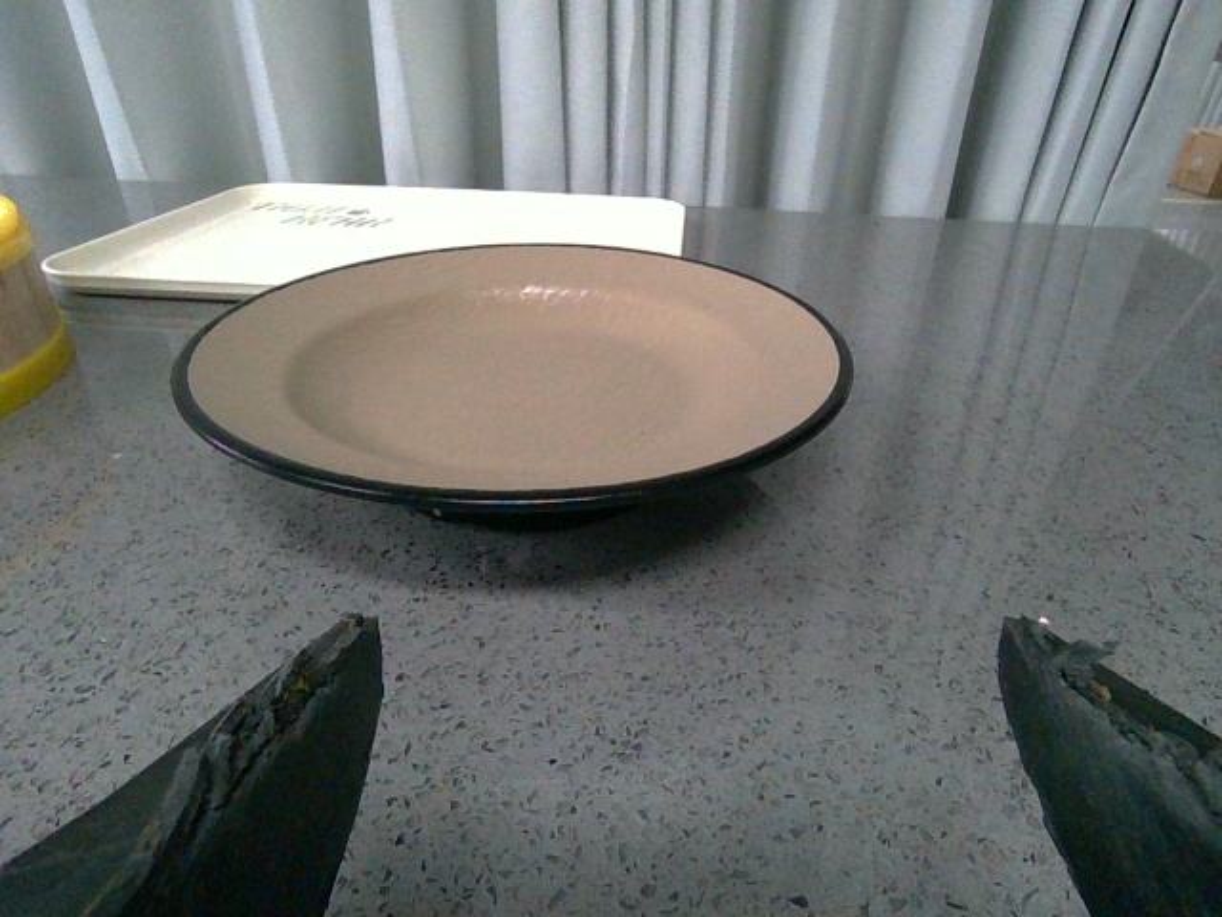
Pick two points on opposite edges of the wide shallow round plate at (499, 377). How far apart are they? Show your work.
True size ≈ 20.5 cm
Edges: (174, 389), (850, 368)
Apparent size = √((850 - 174)² + (389 - 368)²) = 676 px
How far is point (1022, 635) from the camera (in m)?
0.10
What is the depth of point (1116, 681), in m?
0.09
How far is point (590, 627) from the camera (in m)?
0.21
